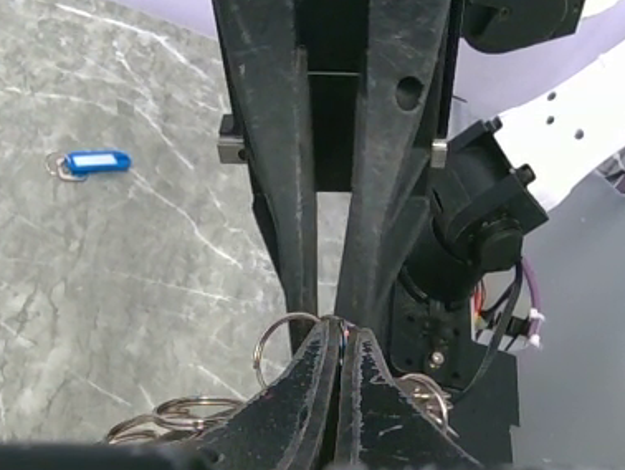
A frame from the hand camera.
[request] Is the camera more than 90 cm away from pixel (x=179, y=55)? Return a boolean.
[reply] False
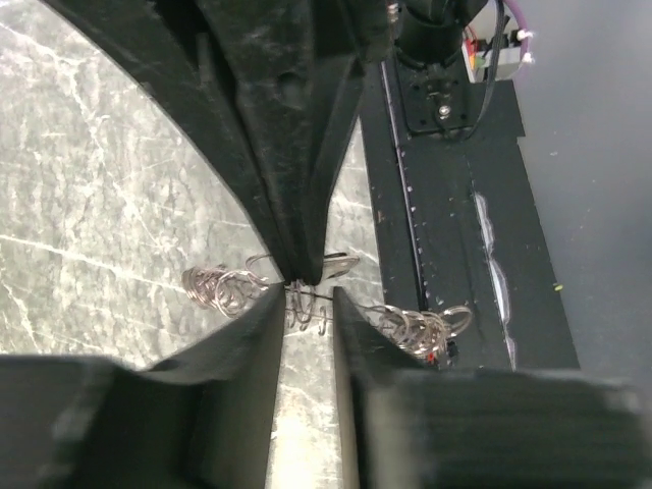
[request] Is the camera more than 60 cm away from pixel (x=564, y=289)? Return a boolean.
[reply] False
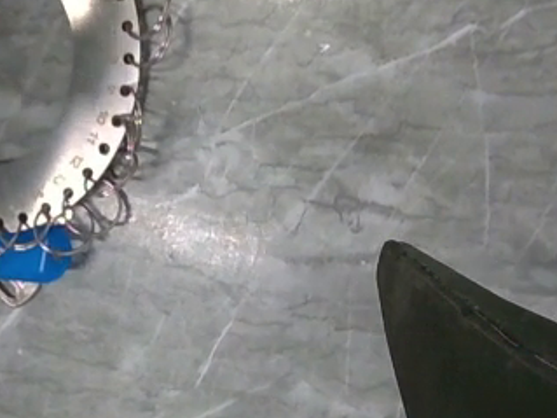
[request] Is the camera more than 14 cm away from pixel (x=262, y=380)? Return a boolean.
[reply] True
